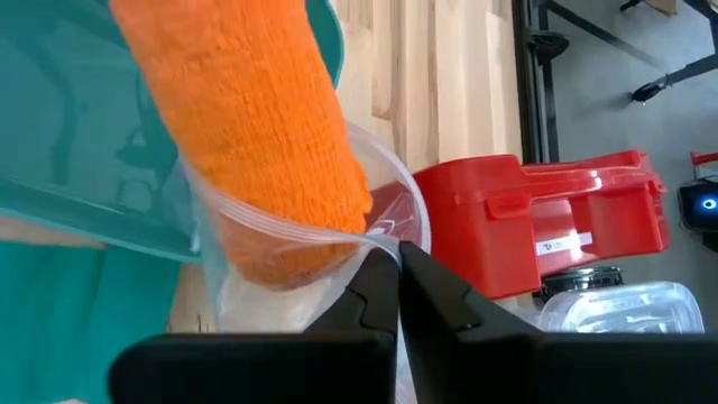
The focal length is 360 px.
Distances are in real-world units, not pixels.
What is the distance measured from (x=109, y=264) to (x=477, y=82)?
0.43 metres

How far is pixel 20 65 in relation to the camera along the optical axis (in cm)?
24.5

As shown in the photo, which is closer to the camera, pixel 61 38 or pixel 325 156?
pixel 325 156

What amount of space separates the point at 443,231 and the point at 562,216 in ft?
0.39

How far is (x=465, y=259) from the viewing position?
0.20m

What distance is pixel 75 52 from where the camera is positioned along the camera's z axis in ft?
0.86

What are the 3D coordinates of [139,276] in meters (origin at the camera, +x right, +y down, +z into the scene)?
(-0.144, 0.050, 0.239)

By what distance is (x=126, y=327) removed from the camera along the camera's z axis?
0.763 ft

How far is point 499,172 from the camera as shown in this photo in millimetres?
212

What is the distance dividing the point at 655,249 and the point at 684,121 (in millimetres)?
2758

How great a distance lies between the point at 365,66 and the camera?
38.6 cm

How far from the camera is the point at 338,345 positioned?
35 millimetres

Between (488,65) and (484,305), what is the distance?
477 millimetres

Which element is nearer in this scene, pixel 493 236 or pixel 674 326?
pixel 493 236

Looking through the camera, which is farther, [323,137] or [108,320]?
[108,320]

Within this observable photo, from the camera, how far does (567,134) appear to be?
5.578 ft

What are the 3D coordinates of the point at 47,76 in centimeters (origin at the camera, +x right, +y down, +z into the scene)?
(-21.6, -8.7, 25.1)
